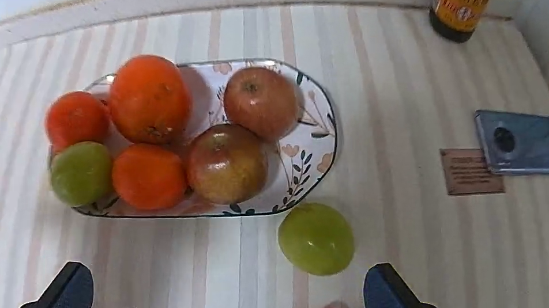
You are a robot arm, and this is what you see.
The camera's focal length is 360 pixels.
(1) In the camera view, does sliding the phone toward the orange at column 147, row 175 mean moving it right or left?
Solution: Left
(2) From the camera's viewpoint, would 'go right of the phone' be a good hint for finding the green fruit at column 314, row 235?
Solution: No
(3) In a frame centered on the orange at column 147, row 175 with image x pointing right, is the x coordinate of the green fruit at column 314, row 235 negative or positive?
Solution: Positive
